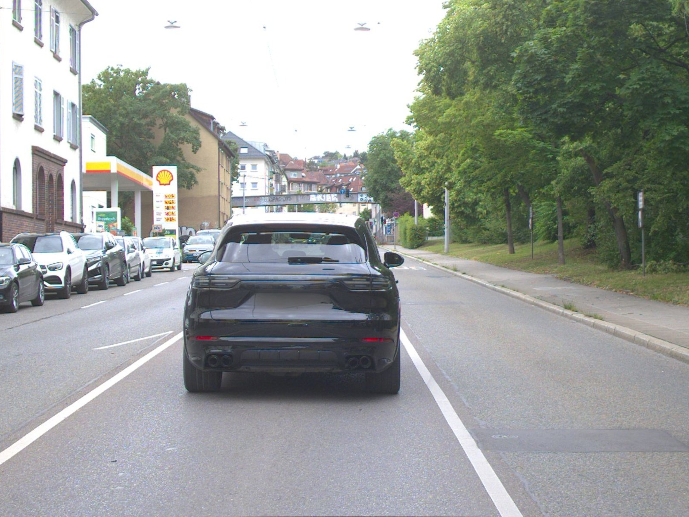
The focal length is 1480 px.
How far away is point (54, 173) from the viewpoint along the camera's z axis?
53734 millimetres

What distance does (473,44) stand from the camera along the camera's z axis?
132 feet

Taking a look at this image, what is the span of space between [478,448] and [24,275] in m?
20.5

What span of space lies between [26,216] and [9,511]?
41.5 metres

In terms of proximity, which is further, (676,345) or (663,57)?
(663,57)

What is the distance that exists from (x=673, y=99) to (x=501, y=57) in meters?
12.6

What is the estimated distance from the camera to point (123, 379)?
14.7m

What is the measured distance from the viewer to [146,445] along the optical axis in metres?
10.4

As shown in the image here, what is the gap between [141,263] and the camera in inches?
1828

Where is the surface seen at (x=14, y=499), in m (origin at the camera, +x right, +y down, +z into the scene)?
(-1.86, 1.35, 8.33)

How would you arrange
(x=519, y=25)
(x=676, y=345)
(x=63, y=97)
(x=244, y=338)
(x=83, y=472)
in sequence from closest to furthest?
1. (x=83, y=472)
2. (x=244, y=338)
3. (x=676, y=345)
4. (x=519, y=25)
5. (x=63, y=97)

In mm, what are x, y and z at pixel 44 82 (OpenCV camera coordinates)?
(-10541, -6124, 51828)

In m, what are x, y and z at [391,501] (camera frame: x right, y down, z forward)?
(0.26, 1.37, 8.39)

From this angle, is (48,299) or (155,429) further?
(48,299)

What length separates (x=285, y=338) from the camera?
12295 mm

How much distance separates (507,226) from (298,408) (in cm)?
6548

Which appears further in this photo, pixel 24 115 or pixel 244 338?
pixel 24 115

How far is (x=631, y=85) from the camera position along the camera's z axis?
92.7 ft

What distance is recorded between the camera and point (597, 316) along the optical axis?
24.2m

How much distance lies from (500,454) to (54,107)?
45679 millimetres

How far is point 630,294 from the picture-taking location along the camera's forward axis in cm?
3079

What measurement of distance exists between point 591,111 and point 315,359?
1754 cm

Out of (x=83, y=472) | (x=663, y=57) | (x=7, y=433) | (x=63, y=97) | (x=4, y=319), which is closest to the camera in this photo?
(x=83, y=472)
